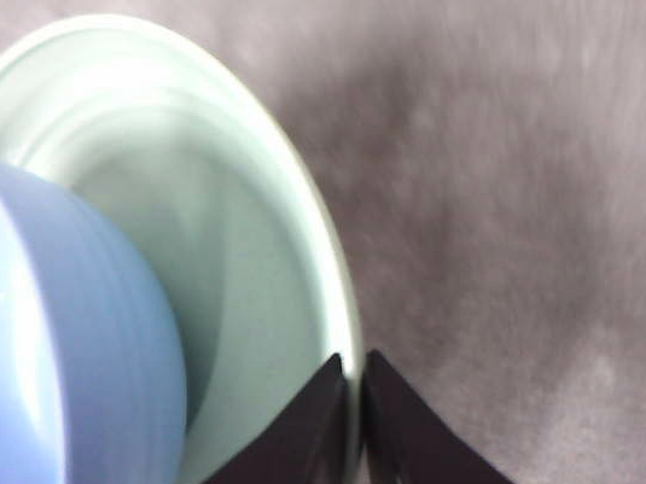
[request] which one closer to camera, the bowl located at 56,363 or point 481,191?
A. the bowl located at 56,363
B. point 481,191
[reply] A
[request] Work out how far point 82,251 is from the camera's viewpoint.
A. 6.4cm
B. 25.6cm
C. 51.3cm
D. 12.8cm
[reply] D
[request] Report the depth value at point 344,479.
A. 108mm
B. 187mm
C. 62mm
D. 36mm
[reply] A
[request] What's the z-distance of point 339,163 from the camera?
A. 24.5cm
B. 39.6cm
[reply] A
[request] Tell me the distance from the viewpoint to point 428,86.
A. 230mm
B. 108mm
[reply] A
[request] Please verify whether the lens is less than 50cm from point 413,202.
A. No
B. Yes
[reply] B
